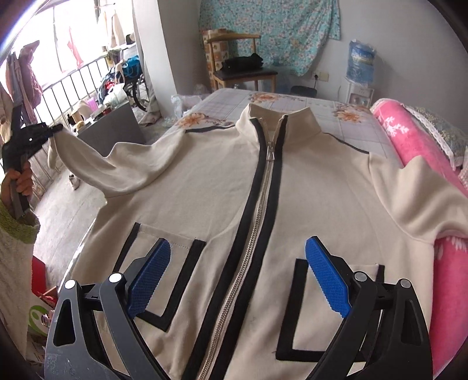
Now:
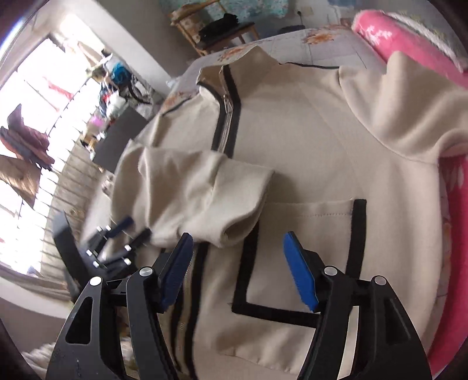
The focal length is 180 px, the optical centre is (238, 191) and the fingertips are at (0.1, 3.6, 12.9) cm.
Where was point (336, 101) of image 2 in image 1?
[366, 184]
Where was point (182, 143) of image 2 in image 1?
[210, 173]
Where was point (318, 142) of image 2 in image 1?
[352, 216]
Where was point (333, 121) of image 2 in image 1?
[363, 201]
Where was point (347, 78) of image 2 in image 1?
[375, 165]
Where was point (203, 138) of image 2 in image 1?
[238, 177]
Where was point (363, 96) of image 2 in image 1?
[386, 185]
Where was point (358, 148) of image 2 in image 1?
[381, 227]
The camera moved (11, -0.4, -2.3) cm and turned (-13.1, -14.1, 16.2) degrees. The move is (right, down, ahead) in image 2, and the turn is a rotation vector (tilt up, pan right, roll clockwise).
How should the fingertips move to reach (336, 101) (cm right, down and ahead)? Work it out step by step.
Same point in image 1: (366, 184)
Lens distortion: too large to triangulate
Depth: about 19.1 cm
Right of the camera: about 13.0 cm
Down from the camera: about -12.1 cm
From the fingertips = (right, down, depth) - fingertips = (13.0, -12.1, 19.1) - (0.1, 3.6, 12.9) = (12.9, -15.7, 6.2) cm
Would closing now pinch that exact spot? no
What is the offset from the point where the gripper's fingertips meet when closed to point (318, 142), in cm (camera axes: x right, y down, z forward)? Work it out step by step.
Same point in image 1: (352, 216)
Lens distortion: too large to triangulate
Depth: about 18.5 cm
Right of the camera: about 9.0 cm
Down from the camera: about -5.6 cm
From the fingertips = (right, down, depth) - fingertips = (9.0, -5.6, 18.5) - (0.1, 3.6, 12.9) = (8.9, -9.2, 5.6) cm
Would closing now pinch that exact spot? no
